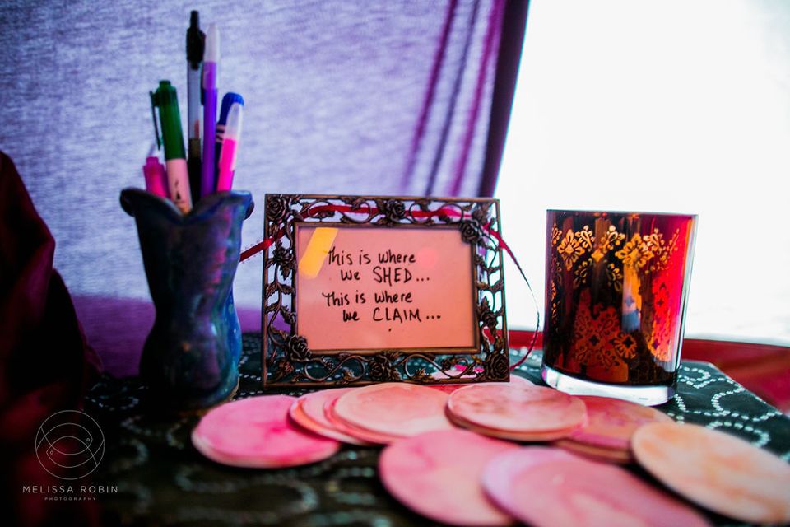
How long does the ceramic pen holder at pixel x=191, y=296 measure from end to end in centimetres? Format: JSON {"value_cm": 10.0}
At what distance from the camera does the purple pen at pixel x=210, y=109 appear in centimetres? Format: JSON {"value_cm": 29.8}
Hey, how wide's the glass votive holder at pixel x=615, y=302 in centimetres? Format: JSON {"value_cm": 7.9}
